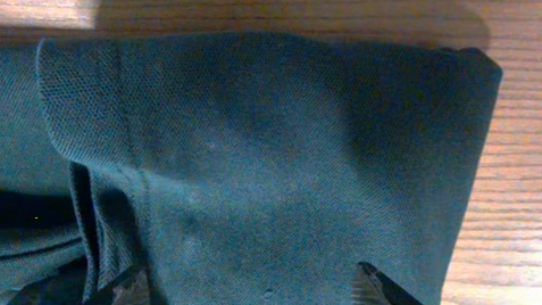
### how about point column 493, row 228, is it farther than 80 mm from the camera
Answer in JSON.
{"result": true}

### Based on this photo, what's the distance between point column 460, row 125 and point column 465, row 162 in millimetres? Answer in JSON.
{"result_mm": 14}

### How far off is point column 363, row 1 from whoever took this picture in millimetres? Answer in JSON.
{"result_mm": 133}

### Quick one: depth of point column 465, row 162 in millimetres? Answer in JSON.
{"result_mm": 135}

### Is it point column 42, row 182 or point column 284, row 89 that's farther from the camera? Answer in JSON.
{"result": "point column 42, row 182"}

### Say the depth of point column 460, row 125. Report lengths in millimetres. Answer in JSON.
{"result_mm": 129}

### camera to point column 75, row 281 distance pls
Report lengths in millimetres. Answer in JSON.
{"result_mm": 145}

